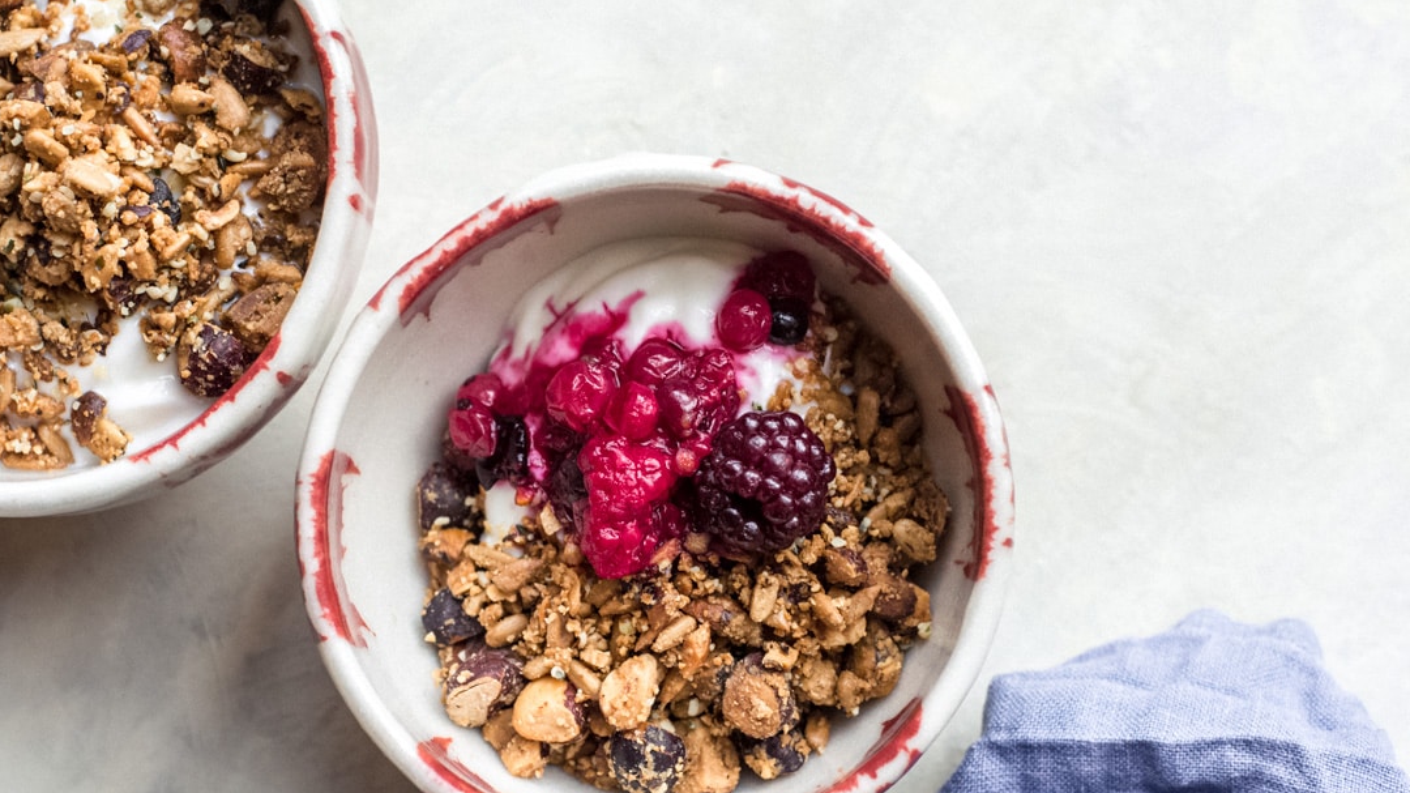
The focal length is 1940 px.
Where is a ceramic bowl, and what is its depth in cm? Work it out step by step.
Location: (410, 425)
Opposite edges: (298, 481), (1012, 531)
Apparent span = √((1012 - 298)² + (531 - 481)²) = 716 px
Actual span ≈ 12.3 cm
Depth = focal length · actual span / apparent span = 1940 · 12.3 / 716 = 33.3 cm
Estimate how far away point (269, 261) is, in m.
0.341
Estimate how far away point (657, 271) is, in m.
0.343
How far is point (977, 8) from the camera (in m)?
0.388
